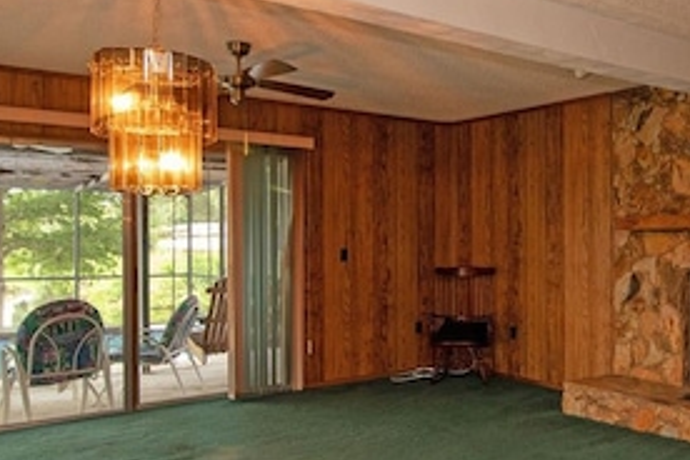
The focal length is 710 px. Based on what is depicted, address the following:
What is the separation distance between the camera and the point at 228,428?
17.5 ft

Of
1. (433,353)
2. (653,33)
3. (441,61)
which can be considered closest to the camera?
(653,33)

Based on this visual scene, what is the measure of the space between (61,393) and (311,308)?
2.19m

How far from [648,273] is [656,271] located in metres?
0.07

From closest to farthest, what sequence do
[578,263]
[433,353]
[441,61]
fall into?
[441,61] < [578,263] < [433,353]

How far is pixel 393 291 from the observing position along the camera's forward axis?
711cm

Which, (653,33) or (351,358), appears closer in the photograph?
(653,33)

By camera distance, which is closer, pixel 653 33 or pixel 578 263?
pixel 653 33

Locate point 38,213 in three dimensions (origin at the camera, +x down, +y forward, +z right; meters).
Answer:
(-0.13, 7.42, -2.71)

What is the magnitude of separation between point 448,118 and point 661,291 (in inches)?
113

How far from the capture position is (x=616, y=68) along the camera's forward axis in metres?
3.84

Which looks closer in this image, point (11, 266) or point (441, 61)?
point (441, 61)

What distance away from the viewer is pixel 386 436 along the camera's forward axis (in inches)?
192

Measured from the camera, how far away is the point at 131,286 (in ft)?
19.9

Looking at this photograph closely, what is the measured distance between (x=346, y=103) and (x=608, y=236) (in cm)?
262

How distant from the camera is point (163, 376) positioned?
7.82 m

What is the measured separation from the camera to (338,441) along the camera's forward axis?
4.83 meters

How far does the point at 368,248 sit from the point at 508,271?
1.37 metres

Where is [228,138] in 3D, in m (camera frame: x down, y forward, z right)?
(-0.73, 6.22, -0.87)

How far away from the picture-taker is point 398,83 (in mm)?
5671

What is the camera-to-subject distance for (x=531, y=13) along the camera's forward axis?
3.48 meters

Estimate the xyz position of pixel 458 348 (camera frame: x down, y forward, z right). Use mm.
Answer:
(1179, 6912, 1152)

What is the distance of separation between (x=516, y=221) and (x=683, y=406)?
8.71 ft
